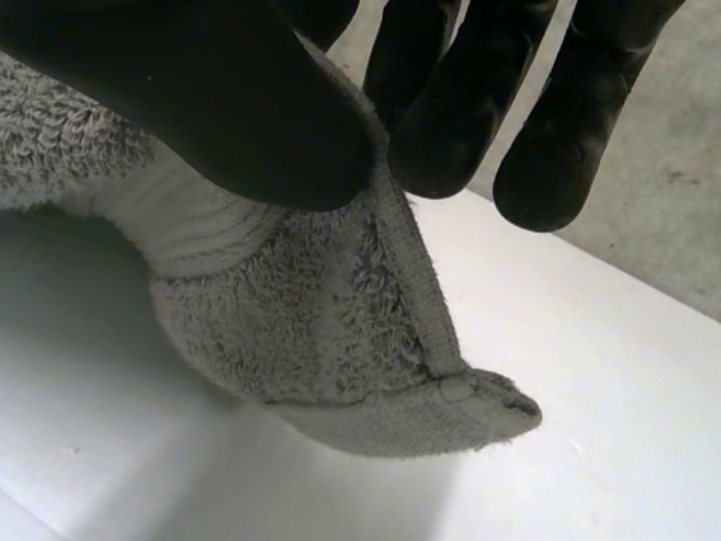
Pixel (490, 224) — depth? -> Approx. 0.571 metres
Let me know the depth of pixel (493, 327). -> Approx. 0.396 metres
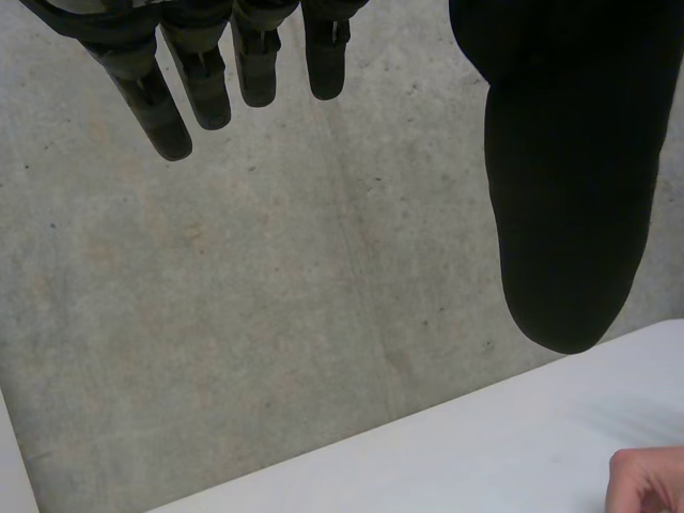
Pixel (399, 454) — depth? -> Approx. 0.631 metres
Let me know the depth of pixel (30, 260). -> Approx. 0.622 metres
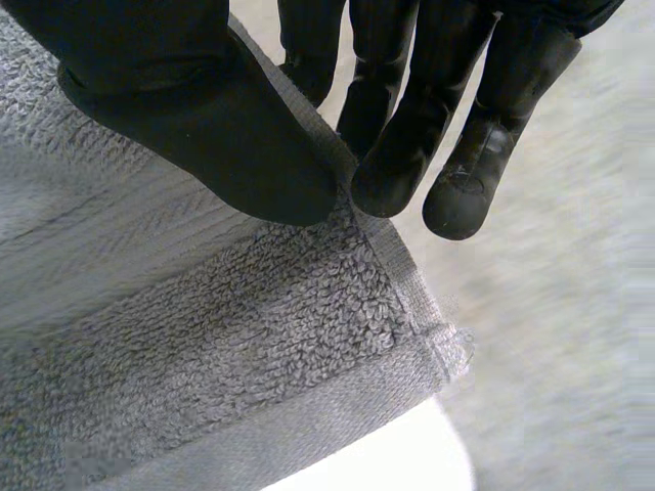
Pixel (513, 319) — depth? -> Approx. 0.561 metres
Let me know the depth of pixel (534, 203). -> Approx. 0.524 metres
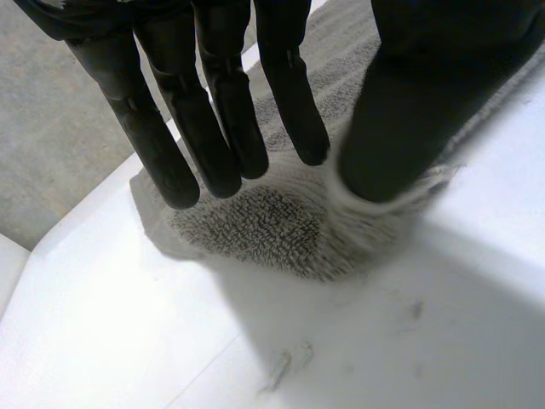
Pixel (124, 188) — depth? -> Approx. 0.464 metres
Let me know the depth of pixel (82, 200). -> Approx. 0.590 metres
